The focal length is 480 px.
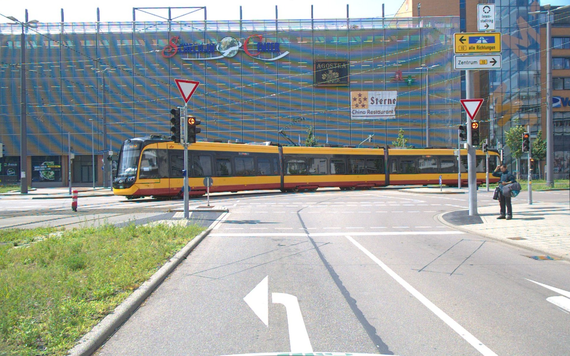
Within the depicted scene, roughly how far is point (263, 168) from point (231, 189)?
667cm

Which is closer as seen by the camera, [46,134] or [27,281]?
[27,281]

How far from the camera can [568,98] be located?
77641mm

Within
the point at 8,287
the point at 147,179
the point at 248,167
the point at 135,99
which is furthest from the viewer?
the point at 135,99

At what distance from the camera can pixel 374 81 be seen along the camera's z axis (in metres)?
71.4

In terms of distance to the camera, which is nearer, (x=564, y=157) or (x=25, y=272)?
(x=25, y=272)

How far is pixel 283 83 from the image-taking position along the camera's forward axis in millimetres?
78024

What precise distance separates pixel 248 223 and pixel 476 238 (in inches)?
259

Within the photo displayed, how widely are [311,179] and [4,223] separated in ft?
80.4

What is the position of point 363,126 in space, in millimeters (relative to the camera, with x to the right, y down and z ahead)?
(11059, -6932, 71495)

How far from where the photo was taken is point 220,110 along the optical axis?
7152cm

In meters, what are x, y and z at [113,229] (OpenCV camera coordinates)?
(-4.52, 1.33, 12.29)

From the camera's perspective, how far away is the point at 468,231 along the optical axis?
1309 cm

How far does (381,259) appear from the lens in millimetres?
8754

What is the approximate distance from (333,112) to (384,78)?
29.5 feet

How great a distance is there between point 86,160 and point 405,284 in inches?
2959

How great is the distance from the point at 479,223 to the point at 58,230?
11.8 metres

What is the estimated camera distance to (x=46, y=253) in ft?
28.0

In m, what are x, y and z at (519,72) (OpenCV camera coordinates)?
(35.63, -15.11, 74.20)

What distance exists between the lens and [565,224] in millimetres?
12931

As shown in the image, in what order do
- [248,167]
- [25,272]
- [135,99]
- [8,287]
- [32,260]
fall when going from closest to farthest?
[8,287] → [25,272] → [32,260] → [248,167] → [135,99]

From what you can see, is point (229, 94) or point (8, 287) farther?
point (229, 94)

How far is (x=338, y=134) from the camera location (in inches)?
2815
